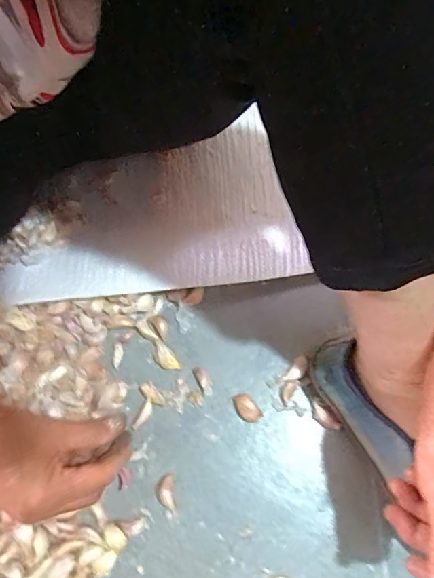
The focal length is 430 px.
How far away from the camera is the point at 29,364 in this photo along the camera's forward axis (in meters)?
0.42

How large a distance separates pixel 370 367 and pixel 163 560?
0.813 ft

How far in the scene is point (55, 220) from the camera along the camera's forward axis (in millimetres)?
473

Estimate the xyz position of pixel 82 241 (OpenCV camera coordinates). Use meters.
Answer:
(-0.143, -0.050, 0.463)

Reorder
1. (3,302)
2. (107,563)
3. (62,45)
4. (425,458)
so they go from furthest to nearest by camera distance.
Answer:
(3,302) > (107,563) > (425,458) > (62,45)

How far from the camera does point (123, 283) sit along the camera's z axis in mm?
435

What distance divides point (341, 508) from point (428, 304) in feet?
0.74

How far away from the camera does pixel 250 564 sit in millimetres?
379

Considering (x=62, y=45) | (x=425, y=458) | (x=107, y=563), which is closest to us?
(x=62, y=45)

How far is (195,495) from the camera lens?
15.72 inches

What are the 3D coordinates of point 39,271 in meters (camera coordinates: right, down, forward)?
(-0.180, -0.018, 0.443)

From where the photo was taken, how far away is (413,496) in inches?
12.69

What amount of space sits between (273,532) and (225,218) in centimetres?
31.1

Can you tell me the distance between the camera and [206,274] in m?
0.44

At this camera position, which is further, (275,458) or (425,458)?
(275,458)

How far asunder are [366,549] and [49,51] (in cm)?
45.1

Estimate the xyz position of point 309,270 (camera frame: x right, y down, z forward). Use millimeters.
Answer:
(95, -19, 448)

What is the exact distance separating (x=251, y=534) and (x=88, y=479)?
0.16m

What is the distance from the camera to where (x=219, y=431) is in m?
0.41

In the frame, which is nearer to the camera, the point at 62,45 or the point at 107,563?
the point at 62,45

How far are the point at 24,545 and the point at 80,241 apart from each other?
28.6 cm

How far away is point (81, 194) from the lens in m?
0.50
